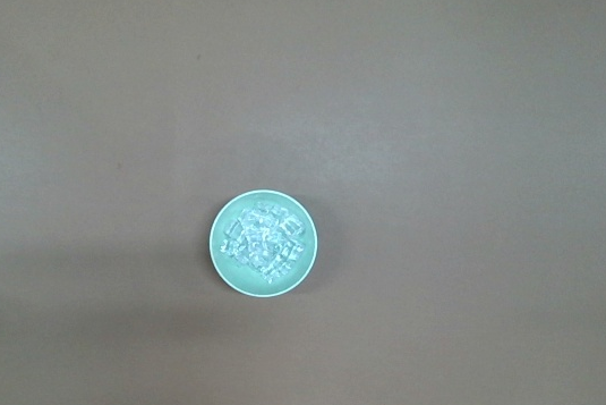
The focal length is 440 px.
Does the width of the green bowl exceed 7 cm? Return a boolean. true
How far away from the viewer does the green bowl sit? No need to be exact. 58 cm
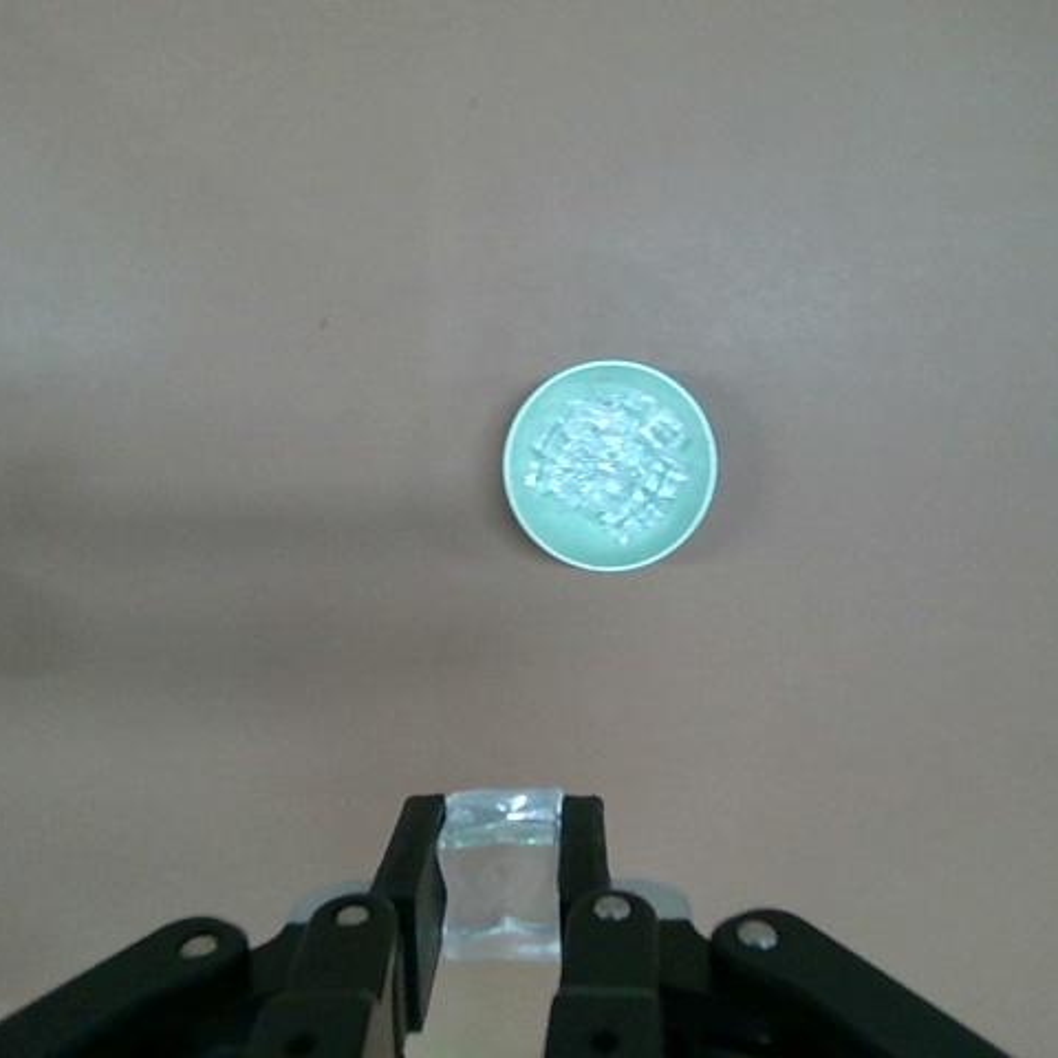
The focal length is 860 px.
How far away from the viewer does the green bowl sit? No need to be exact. 57 cm
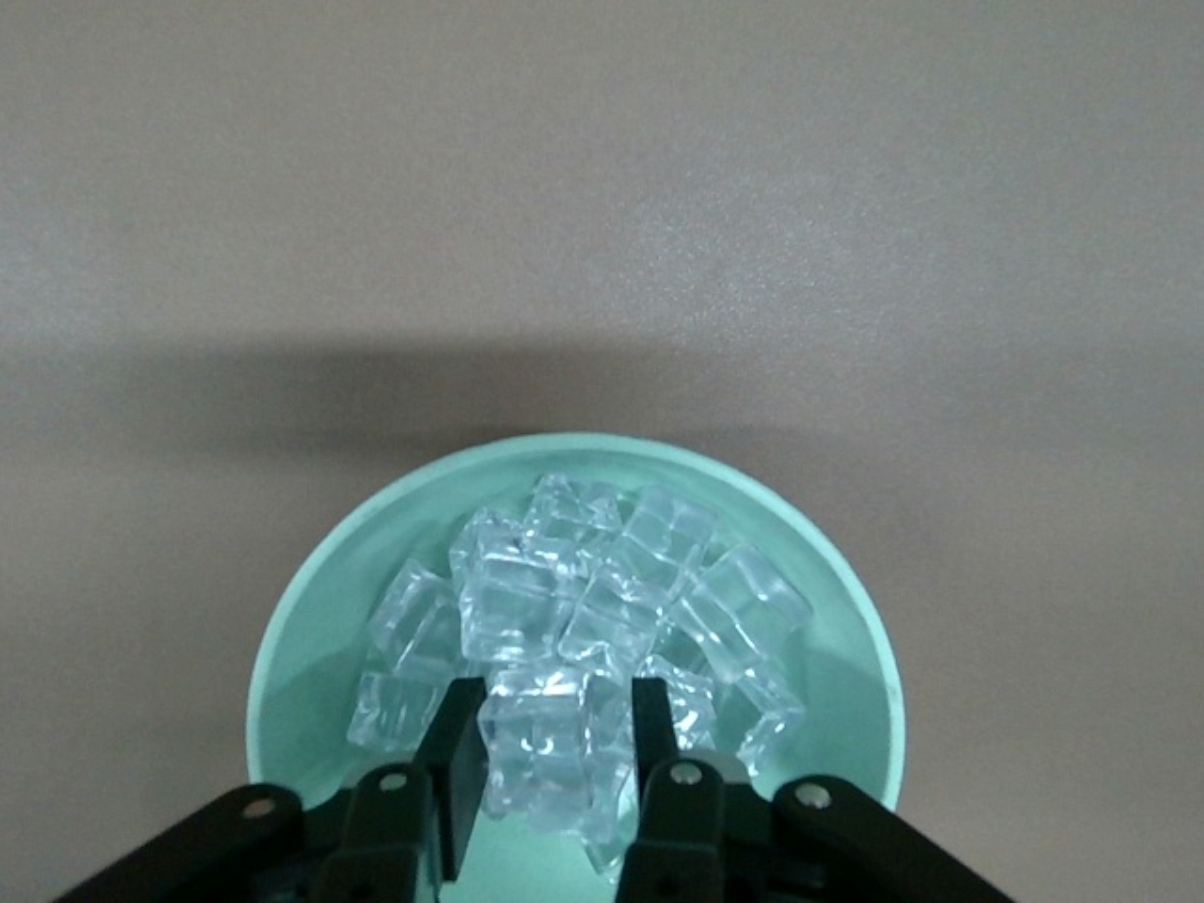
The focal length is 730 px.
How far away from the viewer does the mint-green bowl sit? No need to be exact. 16 cm
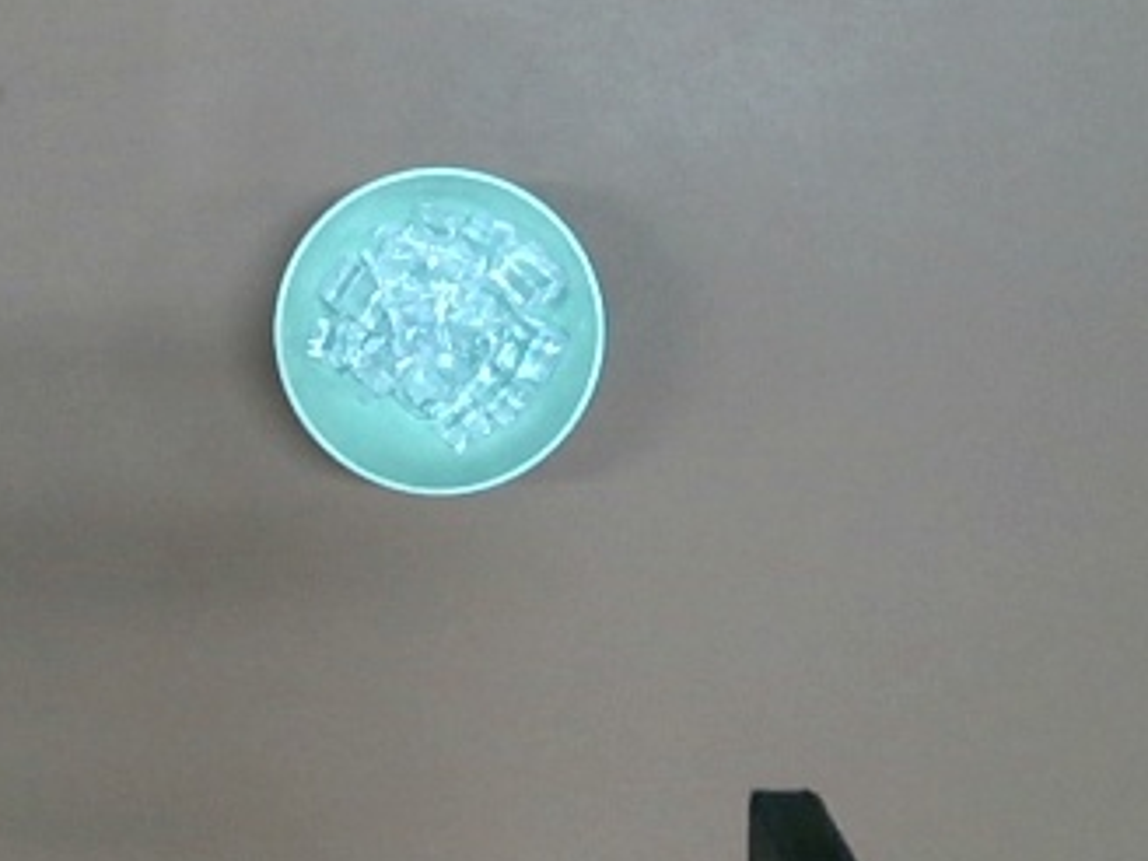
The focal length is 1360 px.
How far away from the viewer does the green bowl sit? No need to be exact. 58 cm
